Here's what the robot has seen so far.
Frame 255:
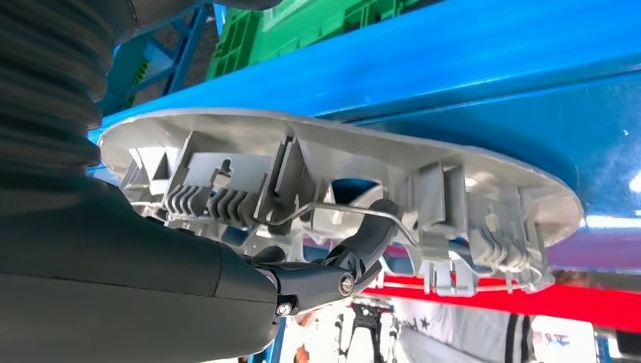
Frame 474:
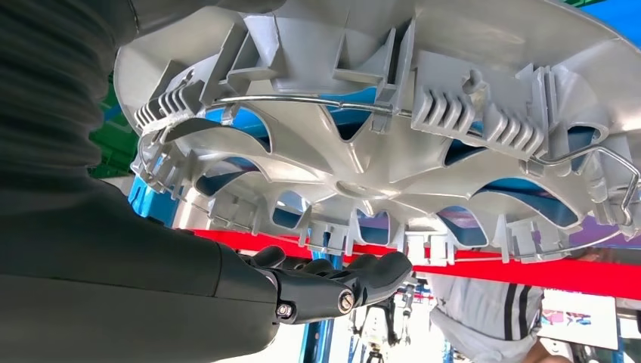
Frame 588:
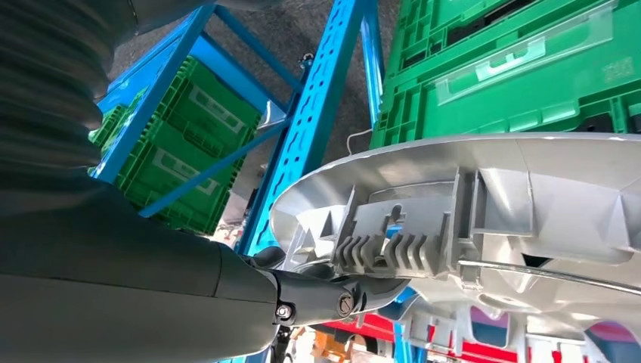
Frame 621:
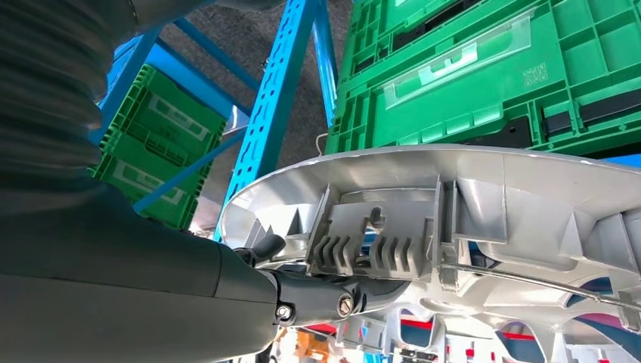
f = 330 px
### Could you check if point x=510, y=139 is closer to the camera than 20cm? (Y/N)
N.

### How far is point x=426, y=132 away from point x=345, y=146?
Around 13.6cm.

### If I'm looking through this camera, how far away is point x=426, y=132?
Point x=426, y=132 sits about 38.3cm away.

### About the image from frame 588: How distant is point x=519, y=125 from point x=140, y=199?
Estimated: 79.6cm.

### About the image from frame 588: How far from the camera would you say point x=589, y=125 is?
That's 27.7cm.

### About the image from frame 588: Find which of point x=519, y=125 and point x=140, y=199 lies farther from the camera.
Farther: point x=140, y=199

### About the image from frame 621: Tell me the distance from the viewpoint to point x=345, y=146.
Approximately 48.7cm.

